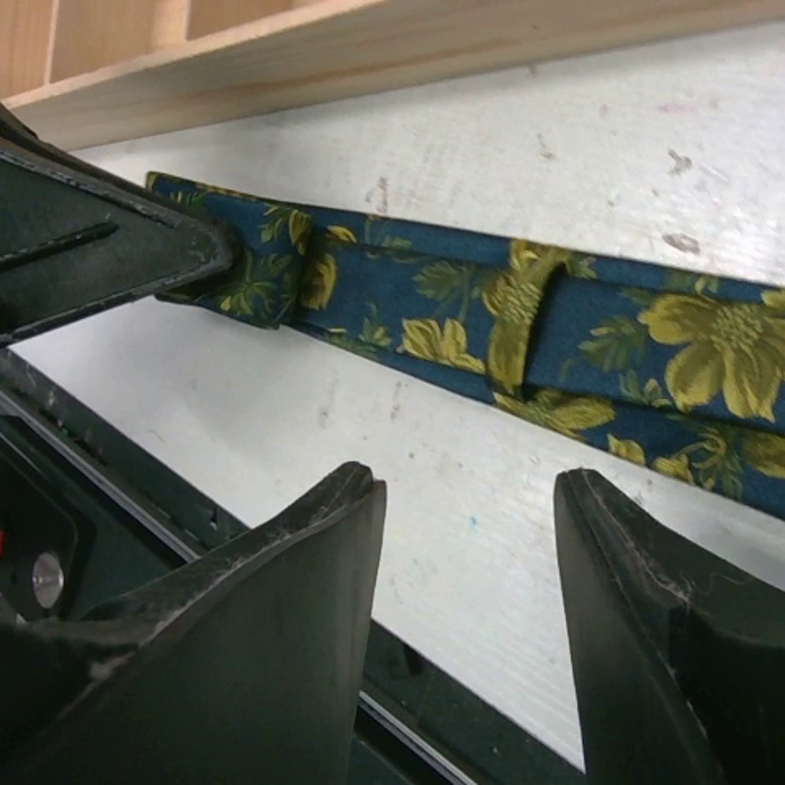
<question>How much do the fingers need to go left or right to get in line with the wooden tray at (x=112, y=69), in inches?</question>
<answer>5.9in to the left</answer>
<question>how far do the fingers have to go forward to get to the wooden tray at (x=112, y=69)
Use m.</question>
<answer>0.210m</answer>
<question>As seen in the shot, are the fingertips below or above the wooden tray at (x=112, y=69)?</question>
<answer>below</answer>
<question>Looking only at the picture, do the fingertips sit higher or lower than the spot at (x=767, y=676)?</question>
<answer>higher</answer>
